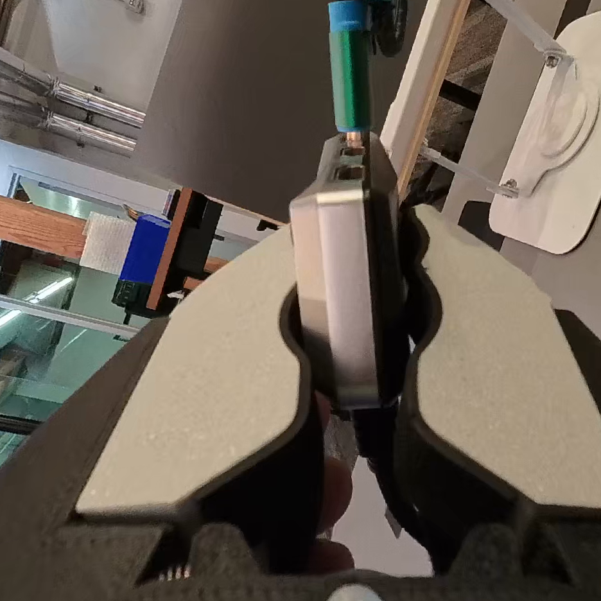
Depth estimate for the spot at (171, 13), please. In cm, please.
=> 423.0
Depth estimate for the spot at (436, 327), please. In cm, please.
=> 8.7
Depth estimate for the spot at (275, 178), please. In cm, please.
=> 45.8
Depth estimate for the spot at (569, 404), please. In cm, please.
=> 7.2
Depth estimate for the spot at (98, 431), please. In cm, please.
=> 7.7
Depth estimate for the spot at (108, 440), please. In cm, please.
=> 7.6
